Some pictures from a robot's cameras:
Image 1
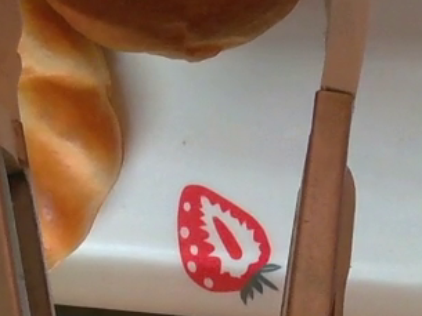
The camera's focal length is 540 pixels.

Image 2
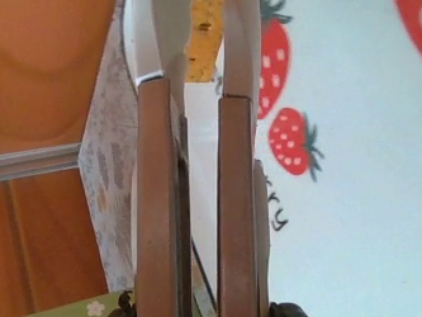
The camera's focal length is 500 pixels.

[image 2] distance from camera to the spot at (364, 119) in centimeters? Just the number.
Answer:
18.7
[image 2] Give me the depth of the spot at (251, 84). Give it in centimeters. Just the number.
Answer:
10.2
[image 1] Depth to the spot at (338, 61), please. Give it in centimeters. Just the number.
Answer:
8.9
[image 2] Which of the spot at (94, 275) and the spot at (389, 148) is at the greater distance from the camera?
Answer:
spot at (94, 275)
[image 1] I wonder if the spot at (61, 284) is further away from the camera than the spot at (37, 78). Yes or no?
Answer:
Yes
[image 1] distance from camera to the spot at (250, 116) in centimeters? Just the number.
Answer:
18.1
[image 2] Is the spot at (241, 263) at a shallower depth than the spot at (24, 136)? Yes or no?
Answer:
Yes
